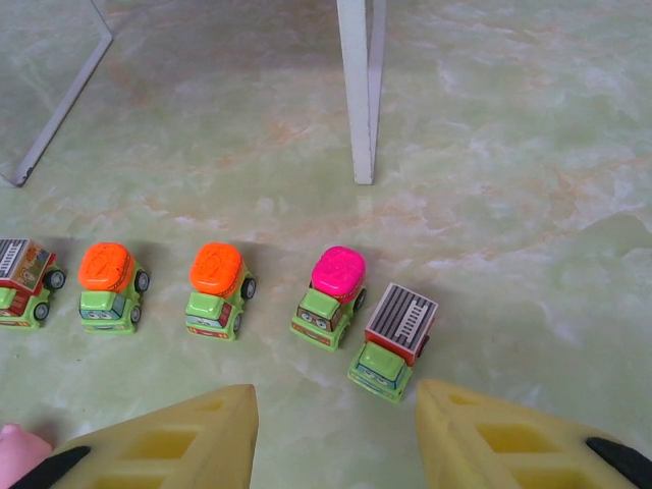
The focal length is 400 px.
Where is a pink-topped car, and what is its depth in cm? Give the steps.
Location: (333, 297)
Edge pixels: (313, 344), (353, 250)
Size in the image = sqrt((353 - 313)**2 + (344 - 250)**2) = 102 px
Physical size ~ 5.6 cm
Distance = focal length * physical size / size in the image = 400 * 5.6 / 102 = 22.0 cm
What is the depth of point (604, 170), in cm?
26.3
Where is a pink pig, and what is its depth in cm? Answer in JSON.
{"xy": [23, 450], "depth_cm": 19.7}
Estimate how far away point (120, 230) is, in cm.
28.4
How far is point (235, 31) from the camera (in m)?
0.40
